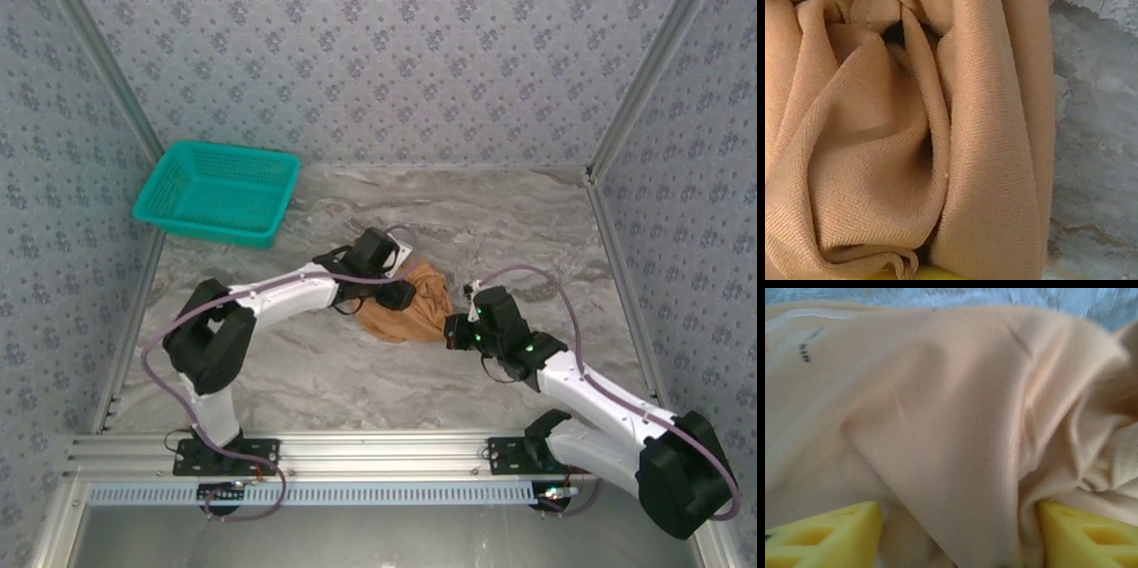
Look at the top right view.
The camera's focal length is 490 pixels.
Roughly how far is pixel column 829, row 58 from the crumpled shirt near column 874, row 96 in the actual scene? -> 1.4 centimetres
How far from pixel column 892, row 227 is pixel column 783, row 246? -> 1.9 centimetres
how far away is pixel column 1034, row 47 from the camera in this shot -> 11.1 centimetres
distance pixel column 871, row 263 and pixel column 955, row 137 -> 2.7 centimetres
